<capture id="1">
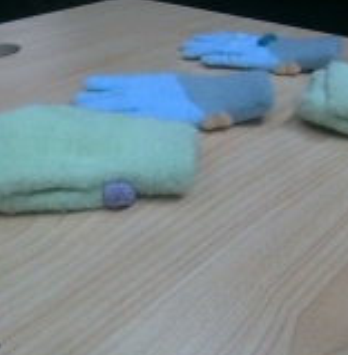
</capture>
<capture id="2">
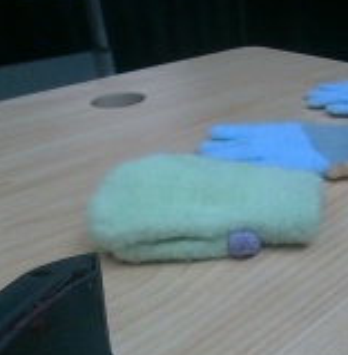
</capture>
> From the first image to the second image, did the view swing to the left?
yes
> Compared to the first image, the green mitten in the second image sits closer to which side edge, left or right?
right
